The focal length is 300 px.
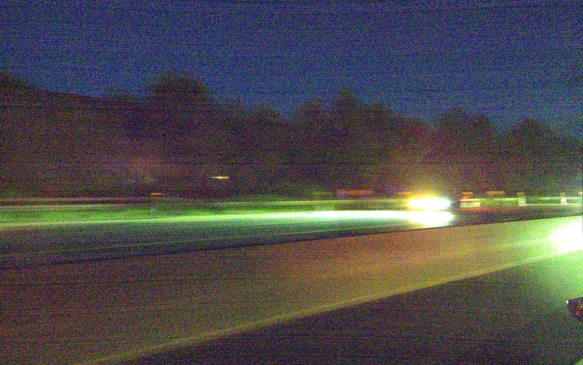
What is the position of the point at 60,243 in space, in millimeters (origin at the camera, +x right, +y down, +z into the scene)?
(-6366, 1534, 8148)

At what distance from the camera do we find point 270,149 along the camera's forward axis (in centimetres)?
3235

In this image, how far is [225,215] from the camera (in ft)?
58.6

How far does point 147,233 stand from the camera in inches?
396

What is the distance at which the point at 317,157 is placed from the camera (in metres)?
34.9

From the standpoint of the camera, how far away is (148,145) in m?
24.8

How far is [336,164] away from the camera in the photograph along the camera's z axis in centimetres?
3426

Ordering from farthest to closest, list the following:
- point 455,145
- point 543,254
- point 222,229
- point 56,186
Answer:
point 455,145, point 56,186, point 222,229, point 543,254

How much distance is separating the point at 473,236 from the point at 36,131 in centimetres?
2539

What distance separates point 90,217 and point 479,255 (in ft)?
61.6

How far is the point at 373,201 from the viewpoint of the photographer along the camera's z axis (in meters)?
30.3

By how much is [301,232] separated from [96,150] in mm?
19269

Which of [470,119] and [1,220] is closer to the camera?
[1,220]

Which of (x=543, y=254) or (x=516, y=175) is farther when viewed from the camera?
(x=516, y=175)

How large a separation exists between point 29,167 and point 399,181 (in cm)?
3547

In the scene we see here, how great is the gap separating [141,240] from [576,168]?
8327cm

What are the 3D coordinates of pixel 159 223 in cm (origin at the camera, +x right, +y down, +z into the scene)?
(-595, 166, 1329)

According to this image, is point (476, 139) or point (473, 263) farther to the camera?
point (476, 139)

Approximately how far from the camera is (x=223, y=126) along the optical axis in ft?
104

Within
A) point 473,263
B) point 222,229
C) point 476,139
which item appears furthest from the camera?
point 476,139

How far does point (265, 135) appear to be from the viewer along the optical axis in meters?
32.7

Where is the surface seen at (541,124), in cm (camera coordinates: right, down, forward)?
(5139, -1193, 6203)

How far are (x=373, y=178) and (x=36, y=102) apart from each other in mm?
32148
